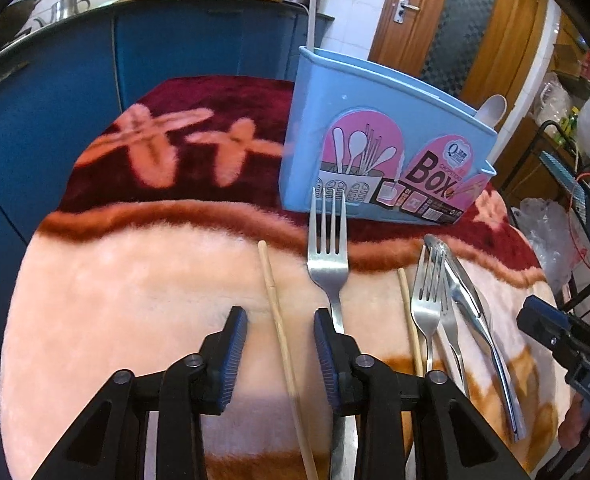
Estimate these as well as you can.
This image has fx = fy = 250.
Input: What's the depth to pixel (193, 63) (m)?
Output: 0.541 m.
Input: Is it more than 0.03 m from the camera to pixel (174, 417)?
Output: Yes.
Input: Of the two, pixel (262, 39) and pixel (425, 91), which one is farther back?
Output: Pixel (262, 39).
Input: Tell me the distance from the viewpoint to pixel (395, 136). (in m)
Output: 0.129 m.
Input: Taking pixel (474, 182) as the closer one, how much farther is pixel (459, 79) (m)?
Output: 0.721 m.
